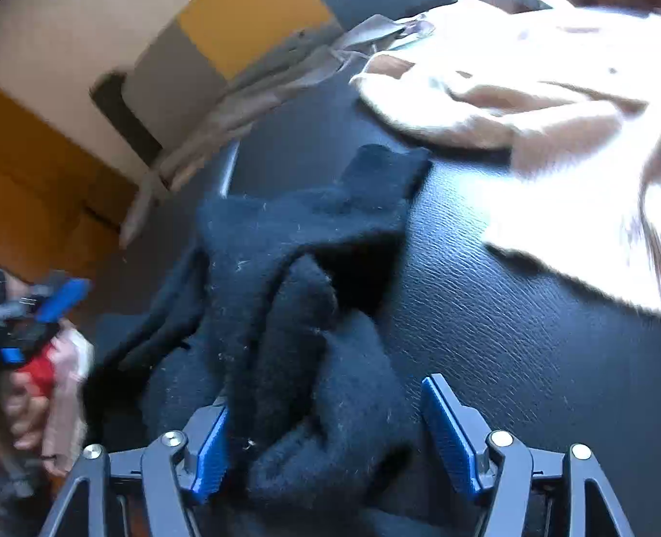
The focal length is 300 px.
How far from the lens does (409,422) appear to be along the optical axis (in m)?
0.108

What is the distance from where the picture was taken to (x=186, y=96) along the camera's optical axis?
0.798 meters

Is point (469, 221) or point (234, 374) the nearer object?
point (234, 374)

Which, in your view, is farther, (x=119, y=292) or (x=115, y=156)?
(x=115, y=156)

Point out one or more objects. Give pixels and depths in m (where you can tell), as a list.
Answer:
- black leather seat (552,346): 0.095 m
- pale beige garment (552,104)
- rumpled black fleece garment (297,297): 0.110 m

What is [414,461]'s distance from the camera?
0.336 feet

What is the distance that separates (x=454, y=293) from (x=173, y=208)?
1.513 ft

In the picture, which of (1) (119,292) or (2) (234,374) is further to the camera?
(1) (119,292)

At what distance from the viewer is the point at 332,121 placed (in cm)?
26.8

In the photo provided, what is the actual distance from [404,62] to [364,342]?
25.3 centimetres

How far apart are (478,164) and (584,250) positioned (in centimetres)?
8.2

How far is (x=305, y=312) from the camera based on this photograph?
109 mm

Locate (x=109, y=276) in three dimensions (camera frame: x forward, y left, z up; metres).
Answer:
(0.586, 0.548, -0.006)

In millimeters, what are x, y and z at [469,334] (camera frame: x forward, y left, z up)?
(120, -62, -28)

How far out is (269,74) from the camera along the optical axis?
2.135ft

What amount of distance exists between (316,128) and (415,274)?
20.4 cm

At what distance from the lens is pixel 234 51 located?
0.678m

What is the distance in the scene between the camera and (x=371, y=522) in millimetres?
91
